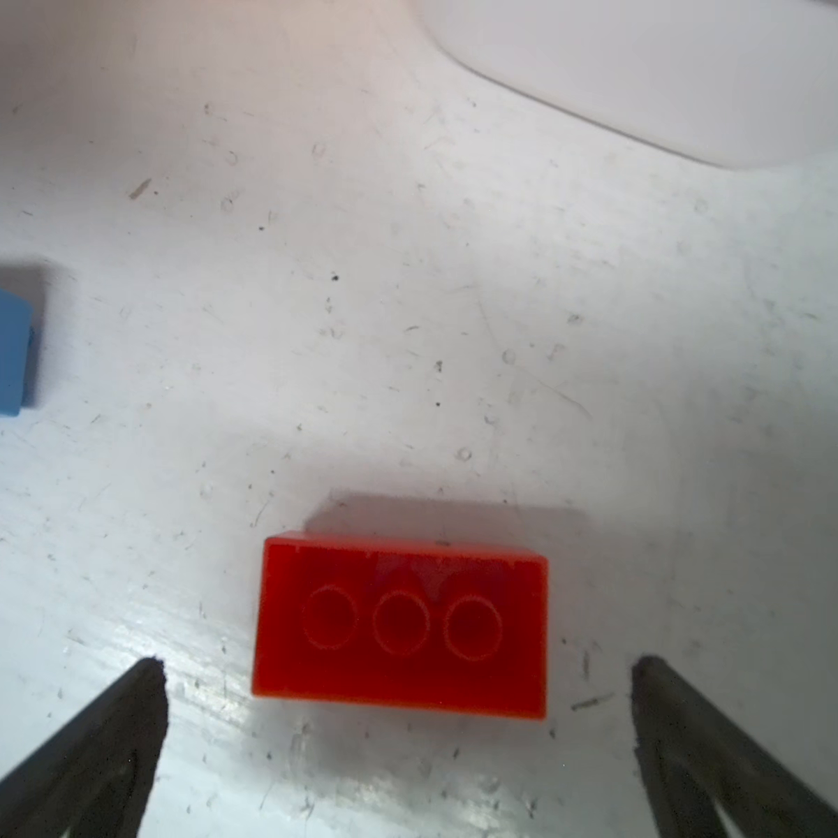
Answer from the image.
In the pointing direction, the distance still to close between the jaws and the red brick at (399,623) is 1.2 cm.
